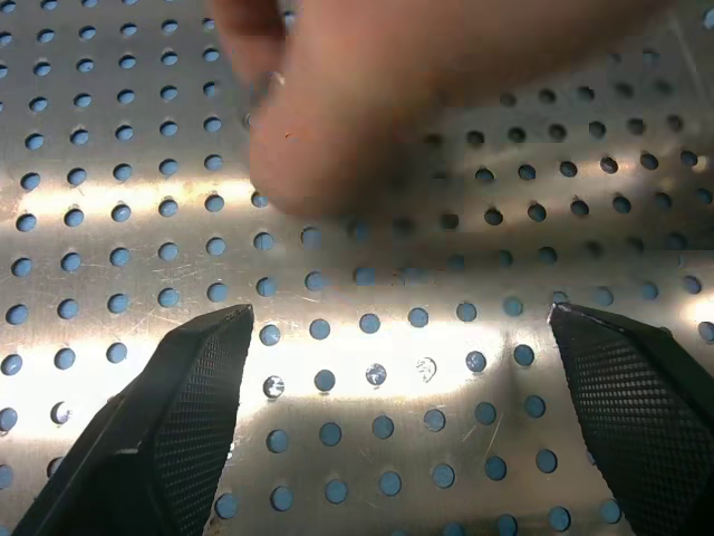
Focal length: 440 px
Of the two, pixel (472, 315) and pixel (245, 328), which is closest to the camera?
Pixel (245, 328).
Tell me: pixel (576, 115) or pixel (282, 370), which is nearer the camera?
Pixel (282, 370).
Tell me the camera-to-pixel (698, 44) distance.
0.178 m.
